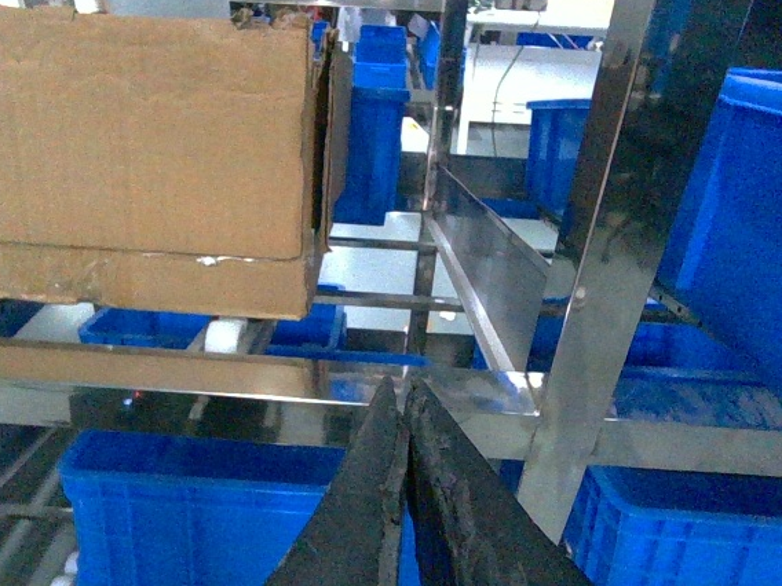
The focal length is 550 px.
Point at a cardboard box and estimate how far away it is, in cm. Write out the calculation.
Position in the image: (138, 163)
Edge pixels: (105, 303), (126, 18)
Size in pixels = √((126 − 105)² + (303 − 18)²) = 286 px
Real size ≈ 18.1 cm
Depth = focal length × real size ÷ size in pixels = 550 × 18.1 ÷ 286 = 34.8 cm
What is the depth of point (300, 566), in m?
0.059
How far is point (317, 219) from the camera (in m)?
0.381
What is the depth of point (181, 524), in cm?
56.9
